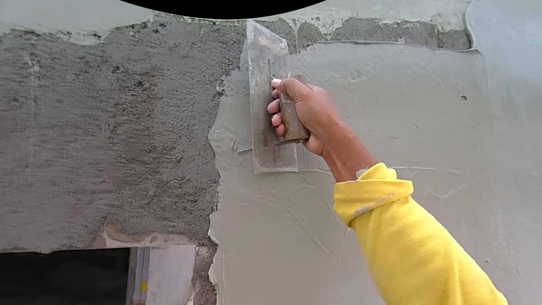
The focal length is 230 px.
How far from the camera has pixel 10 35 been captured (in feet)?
1.407

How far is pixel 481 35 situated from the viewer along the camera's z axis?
1.577 ft

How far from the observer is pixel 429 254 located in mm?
224

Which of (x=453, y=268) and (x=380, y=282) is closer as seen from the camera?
(x=453, y=268)

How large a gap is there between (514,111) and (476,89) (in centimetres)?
12.0

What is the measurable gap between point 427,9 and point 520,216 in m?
0.459

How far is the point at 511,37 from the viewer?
0.490 m

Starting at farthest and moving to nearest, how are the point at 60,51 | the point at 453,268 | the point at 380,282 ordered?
the point at 60,51, the point at 380,282, the point at 453,268

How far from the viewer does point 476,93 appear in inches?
18.31

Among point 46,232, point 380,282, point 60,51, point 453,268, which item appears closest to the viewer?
point 453,268

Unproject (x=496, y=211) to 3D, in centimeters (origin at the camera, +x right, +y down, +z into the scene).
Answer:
(44.2, 11.5, 44.7)

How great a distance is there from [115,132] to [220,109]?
19.5 cm

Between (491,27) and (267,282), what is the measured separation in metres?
0.688

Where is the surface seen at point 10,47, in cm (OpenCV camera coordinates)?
(-48.6, -19.6, 42.6)

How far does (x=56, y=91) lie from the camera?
42.0cm

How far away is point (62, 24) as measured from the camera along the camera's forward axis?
1.434ft

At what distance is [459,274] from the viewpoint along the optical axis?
211 millimetres

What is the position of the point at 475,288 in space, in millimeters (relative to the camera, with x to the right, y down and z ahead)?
(184, 122, 205)

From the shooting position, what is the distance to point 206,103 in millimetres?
437

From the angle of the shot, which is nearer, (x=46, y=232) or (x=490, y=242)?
(x=46, y=232)

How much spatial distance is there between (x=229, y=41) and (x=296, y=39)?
0.438 ft

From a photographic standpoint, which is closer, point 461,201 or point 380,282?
point 380,282

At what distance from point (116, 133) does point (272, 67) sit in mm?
310
